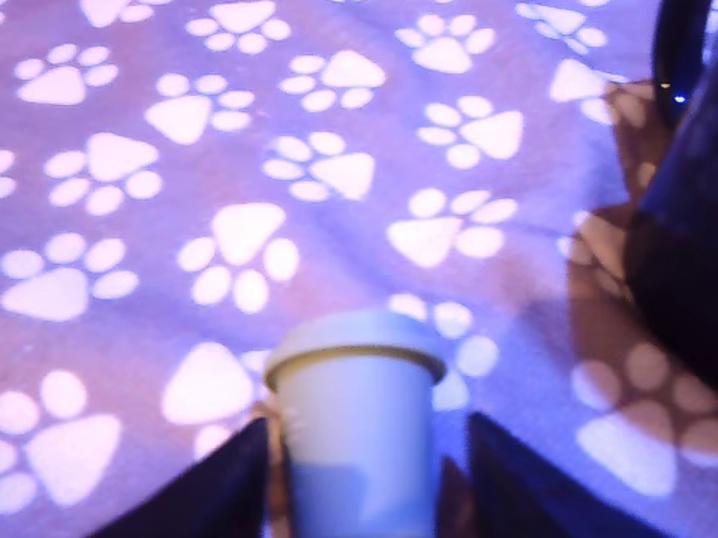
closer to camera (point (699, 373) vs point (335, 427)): point (335, 427)
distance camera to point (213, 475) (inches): 3.9
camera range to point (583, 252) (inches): 6.8
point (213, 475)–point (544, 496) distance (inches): 1.9
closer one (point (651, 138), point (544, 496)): point (544, 496)
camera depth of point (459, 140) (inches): 8.0
